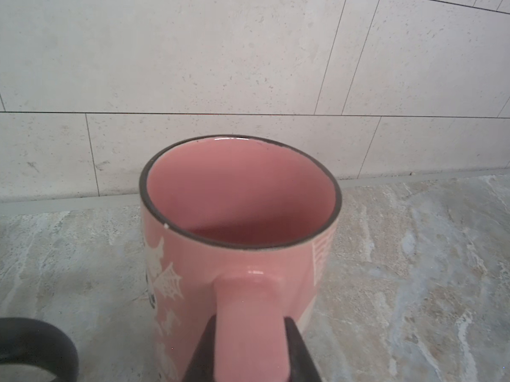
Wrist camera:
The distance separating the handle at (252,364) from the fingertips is 0.038 m.
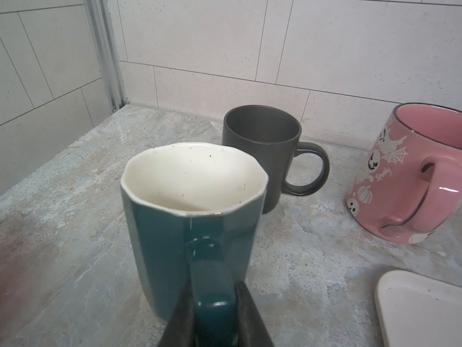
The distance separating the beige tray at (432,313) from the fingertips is 0.215 m.
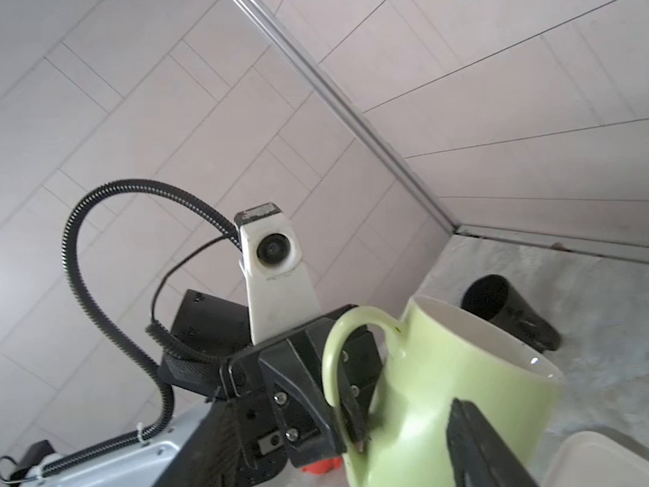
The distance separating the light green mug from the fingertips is 0.102 m.
